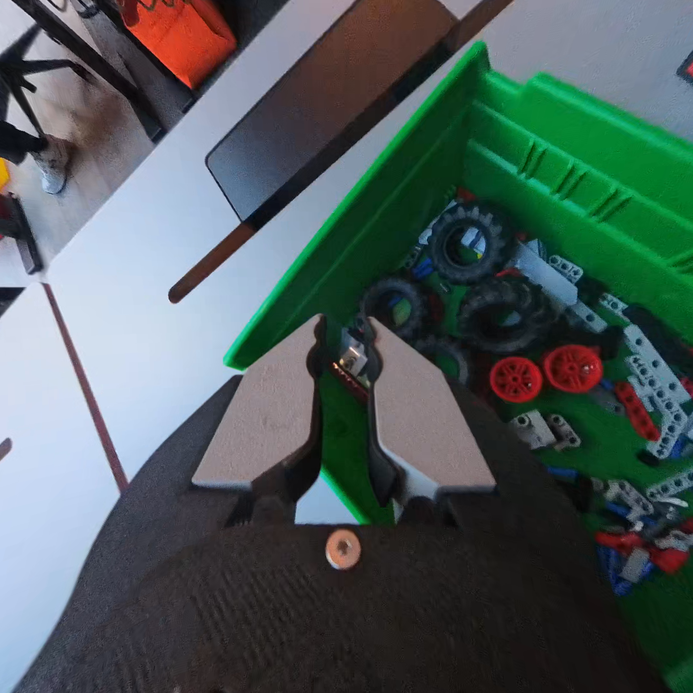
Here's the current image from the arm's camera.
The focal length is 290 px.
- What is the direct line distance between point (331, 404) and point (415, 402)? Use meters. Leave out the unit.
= 0.135
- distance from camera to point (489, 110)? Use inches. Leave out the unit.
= 6.2
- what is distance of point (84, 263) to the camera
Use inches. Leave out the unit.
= 14.4
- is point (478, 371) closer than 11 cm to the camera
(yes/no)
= No
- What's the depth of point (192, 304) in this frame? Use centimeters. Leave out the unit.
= 31.1
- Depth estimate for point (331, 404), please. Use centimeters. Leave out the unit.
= 21.3
